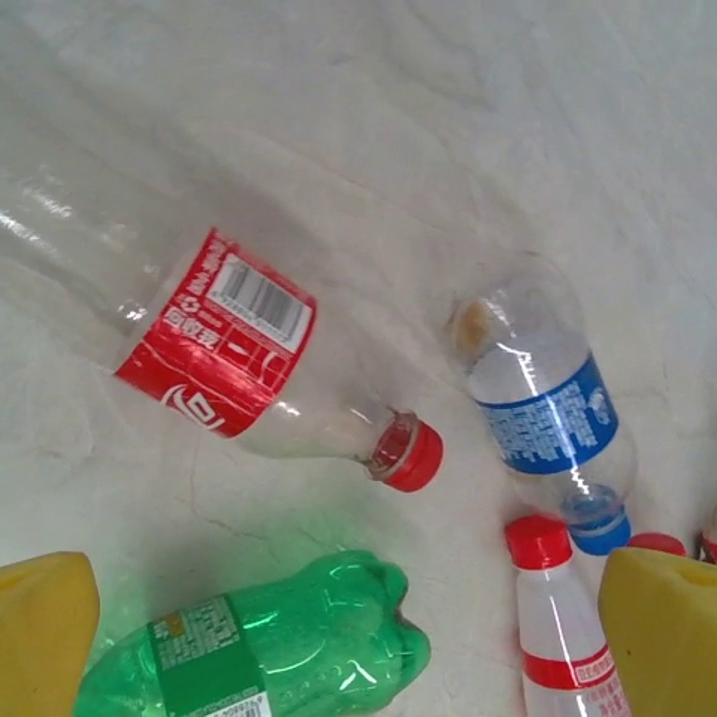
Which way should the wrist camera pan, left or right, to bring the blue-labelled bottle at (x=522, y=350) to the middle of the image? right
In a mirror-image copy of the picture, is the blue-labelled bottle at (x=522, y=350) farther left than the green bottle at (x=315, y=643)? yes
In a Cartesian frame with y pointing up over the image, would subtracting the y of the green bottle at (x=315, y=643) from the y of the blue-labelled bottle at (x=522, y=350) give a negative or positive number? positive
